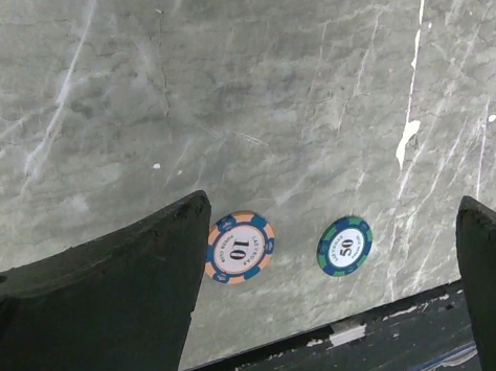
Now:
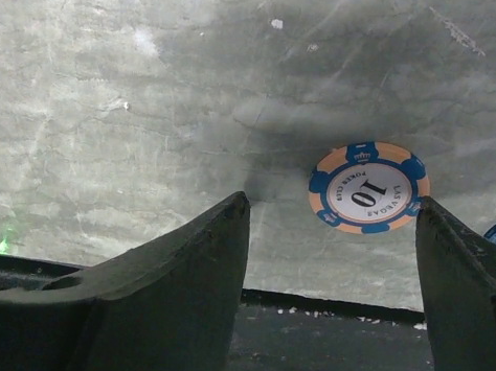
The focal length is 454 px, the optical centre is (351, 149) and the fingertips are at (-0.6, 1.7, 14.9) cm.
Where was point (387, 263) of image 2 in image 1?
[269, 299]
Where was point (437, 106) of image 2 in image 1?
[256, 180]
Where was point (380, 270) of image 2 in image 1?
[266, 307]
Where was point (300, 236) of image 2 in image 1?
[206, 303]
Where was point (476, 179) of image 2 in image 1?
[295, 215]
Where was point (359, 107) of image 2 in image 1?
[215, 196]
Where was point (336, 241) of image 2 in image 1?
[231, 297]
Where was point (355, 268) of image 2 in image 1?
[250, 313]
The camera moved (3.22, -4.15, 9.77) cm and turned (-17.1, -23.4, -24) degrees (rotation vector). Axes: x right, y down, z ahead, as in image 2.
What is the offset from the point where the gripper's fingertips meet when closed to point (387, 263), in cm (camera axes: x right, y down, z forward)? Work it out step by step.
Match in image 1: (269, 299)
Lens distortion: small
Without the rotation = (269, 299) rotated by (17.1, 23.4, 24) degrees = (429, 154)
Shift in y = 154 - 263 = -109 px
Pixels from centre = 154 - 149 = 5 px
Depth = (focal length · move down - pixels from centre · move ahead) / shift = (454 · (-4.15) - 5 · 9.77) / (-109) = (-1884.1 - 48.85) / (-109) = -1932.95 / (-109) = 17.7 cm
Right of the camera = (x - centre x) · depth / focal length = (387 - 351) · 17.7 / 454 = 1.4 cm
Down from the camera = (y - centre y) · depth / focal length = (263 - 149) · 17.7 / 454 = 4.4 cm
Offset = (right, down, depth) - fingertips = (1.4, 4.4, 17.7) - (-0.6, 1.7, 14.9) = (2.0, 2.7, 2.8) cm
Would the fingertips close on that exact spot? no
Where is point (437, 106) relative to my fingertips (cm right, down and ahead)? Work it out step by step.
Match in image 1: (256, 180)
Lens distortion: small
Without the rotation = (256, 180) rotated by (17.1, 23.4, 24) degrees = (465, 42)
Shift in y = 42 - 106 = -64 px
Pixels from centre = 42 - 149 = -107 px
Depth = (focal length · move down - pixels from centre · move ahead) / shift = (454 · (-4.15) - (-107) · 9.77) / (-64) = (-1884.1 - (-1045.39)) / (-64) = -838.71 / (-64) = 13.1 cm
Right of the camera = (x - centre x) · depth / focal length = (437 - 351) · 13.1 / 454 = 2.5 cm
Down from the camera = (y - centre y) · depth / focal length = (106 - 149) · 13.1 / 454 = -1.2 cm
Offset = (right, down, depth) - fingertips = (2.5, -1.2, 13.1) - (-0.6, 1.7, 14.9) = (3.1, -2.9, -1.8) cm
Would the fingertips close on that exact spot? no
